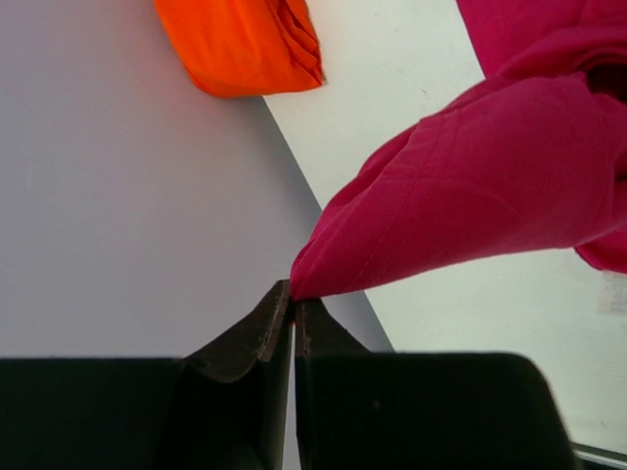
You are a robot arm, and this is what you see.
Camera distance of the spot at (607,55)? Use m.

0.211 meters.

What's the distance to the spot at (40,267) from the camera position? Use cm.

33.4 centimeters.

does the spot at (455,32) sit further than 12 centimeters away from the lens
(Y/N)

Y.

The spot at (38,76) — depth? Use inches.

14.2 inches.

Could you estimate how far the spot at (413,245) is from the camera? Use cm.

14.2 centimeters.

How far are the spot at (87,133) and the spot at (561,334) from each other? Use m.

0.490 meters.

